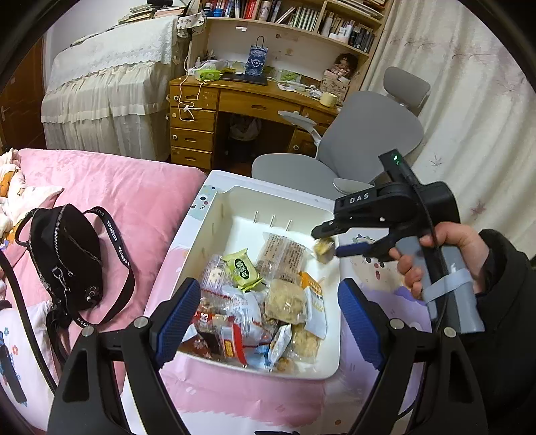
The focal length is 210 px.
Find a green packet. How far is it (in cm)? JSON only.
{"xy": [239, 263], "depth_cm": 34.0}
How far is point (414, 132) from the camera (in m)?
0.597
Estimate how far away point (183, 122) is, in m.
1.137
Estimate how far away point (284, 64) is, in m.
1.222
